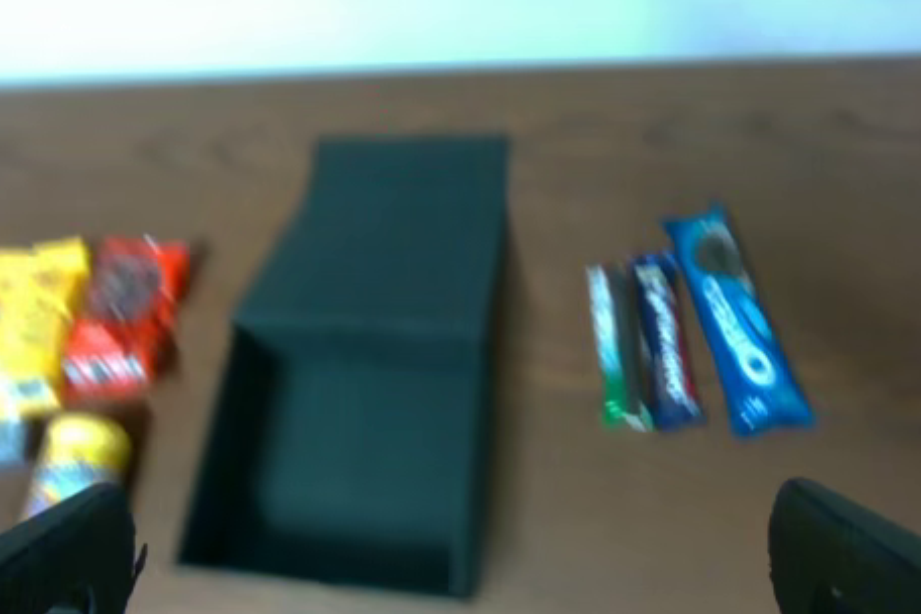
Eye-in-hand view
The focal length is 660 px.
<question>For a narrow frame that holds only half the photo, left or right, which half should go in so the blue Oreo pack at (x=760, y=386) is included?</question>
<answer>right</answer>
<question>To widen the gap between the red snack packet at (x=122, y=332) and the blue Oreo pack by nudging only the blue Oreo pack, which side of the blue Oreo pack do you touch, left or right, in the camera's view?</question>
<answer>left</answer>
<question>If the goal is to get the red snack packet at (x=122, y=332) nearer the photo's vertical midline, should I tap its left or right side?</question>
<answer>left</answer>
